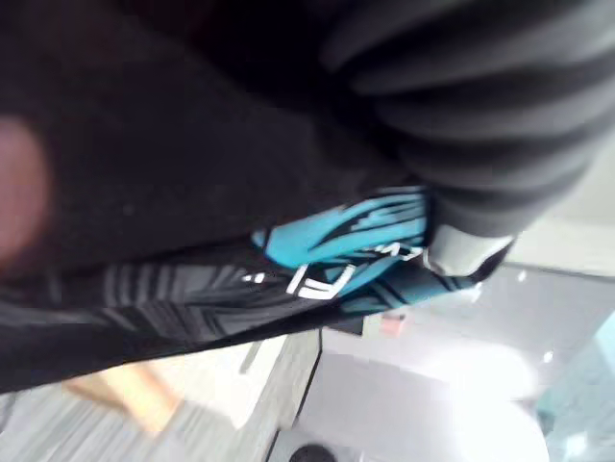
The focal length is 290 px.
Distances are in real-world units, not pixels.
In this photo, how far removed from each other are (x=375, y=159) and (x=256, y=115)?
0.089 ft

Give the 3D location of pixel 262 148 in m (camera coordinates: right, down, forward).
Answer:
(-0.011, -0.019, 0.061)

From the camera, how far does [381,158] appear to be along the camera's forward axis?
6.5cm

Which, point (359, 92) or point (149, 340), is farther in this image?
point (149, 340)

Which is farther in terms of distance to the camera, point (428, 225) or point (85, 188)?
point (428, 225)

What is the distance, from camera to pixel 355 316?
9.8cm

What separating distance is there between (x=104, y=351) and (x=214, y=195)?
54mm

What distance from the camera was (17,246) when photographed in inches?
2.22

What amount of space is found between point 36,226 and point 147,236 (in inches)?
0.76

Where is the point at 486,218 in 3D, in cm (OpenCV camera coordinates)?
(3.9, -0.5, 6.7)

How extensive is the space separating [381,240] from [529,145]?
38 mm

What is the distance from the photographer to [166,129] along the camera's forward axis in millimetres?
57

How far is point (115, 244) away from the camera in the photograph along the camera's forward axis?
61 millimetres

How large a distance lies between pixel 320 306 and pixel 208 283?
0.04 m

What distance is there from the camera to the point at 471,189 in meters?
0.06

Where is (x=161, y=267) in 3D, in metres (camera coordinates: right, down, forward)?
(-0.035, 0.006, 0.065)

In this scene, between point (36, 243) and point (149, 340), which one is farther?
point (149, 340)

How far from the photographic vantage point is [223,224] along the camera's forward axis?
0.215ft

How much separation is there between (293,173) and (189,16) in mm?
33

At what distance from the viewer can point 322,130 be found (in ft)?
0.20

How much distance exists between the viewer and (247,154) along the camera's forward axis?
6.1cm
